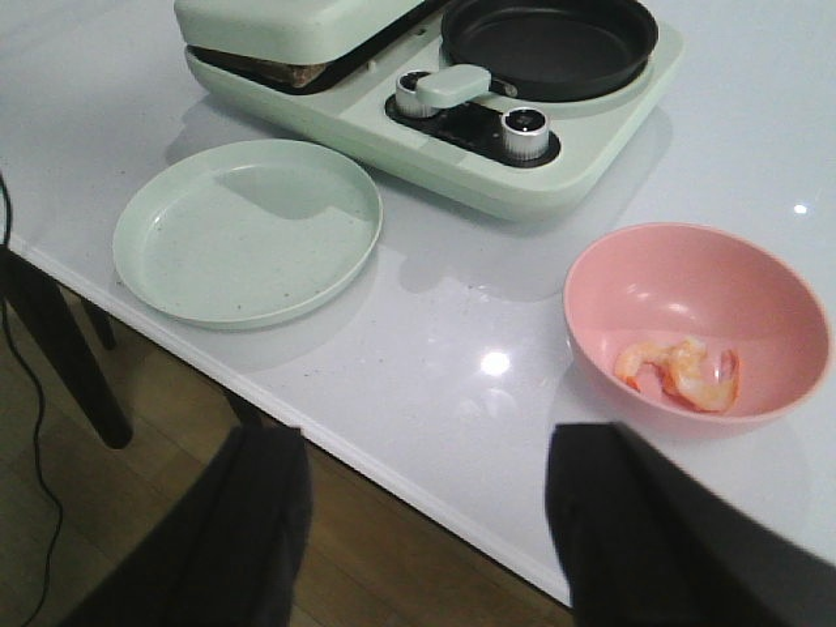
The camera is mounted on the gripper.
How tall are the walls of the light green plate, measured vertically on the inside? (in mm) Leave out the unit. 17
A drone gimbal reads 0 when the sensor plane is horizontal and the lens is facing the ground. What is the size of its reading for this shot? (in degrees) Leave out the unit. 39
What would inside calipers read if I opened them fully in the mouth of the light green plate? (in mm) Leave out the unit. 177
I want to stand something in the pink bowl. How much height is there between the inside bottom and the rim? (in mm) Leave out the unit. 50
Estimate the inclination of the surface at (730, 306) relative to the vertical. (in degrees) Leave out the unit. 30
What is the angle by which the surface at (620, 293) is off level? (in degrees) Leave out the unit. 56
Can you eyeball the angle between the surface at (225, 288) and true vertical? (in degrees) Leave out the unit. 89
